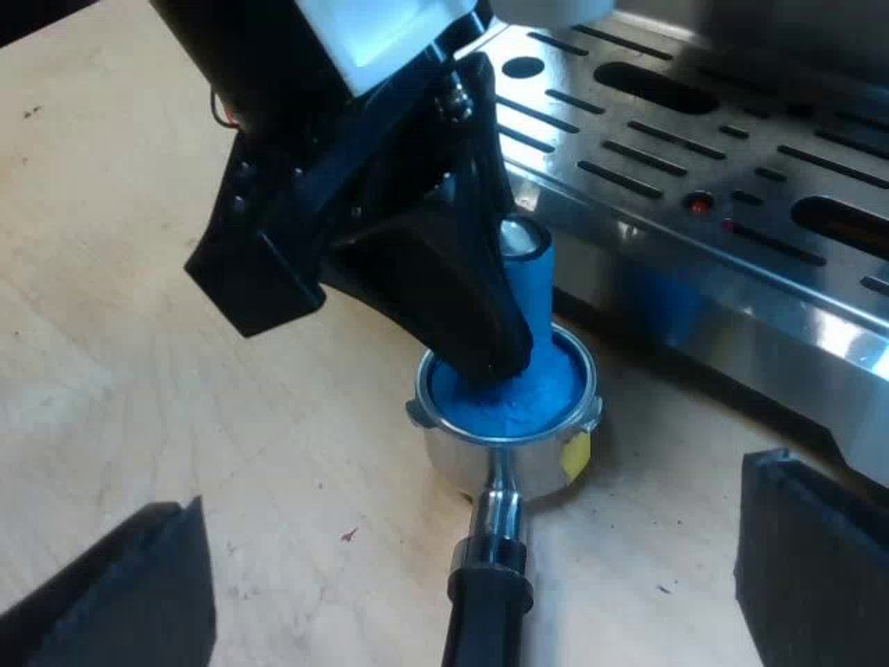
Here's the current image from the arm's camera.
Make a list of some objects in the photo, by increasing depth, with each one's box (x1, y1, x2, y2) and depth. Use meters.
metal portafilter: [407, 218, 603, 667]; 0.260 m
silver espresso machine: [478, 0, 889, 485]; 0.305 m

